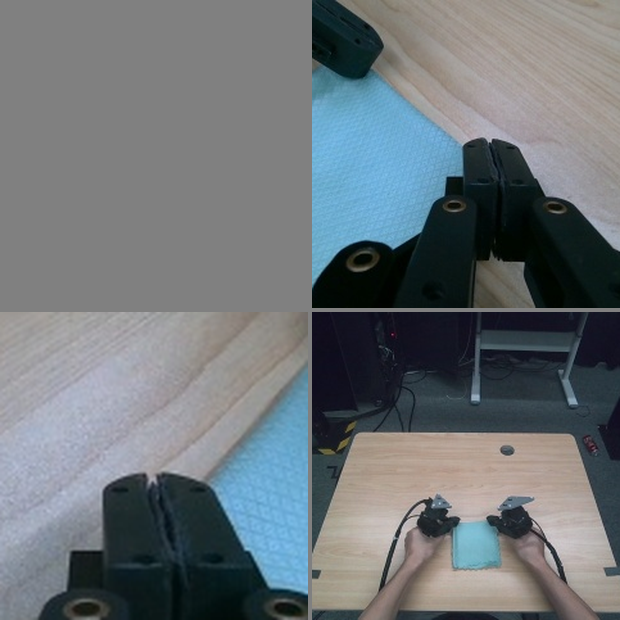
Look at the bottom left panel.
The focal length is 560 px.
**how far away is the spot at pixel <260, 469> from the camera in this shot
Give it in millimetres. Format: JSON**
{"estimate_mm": 129}

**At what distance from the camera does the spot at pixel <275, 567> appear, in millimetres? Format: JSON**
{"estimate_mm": 102}

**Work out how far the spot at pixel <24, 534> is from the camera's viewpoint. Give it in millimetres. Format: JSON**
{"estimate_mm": 113}

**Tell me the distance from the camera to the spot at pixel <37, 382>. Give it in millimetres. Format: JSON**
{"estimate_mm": 133}

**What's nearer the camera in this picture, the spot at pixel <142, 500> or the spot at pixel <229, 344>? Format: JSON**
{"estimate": "spot at pixel <142, 500>"}

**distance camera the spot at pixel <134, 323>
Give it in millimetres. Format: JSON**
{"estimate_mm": 150}

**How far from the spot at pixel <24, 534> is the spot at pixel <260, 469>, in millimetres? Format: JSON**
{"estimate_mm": 55}

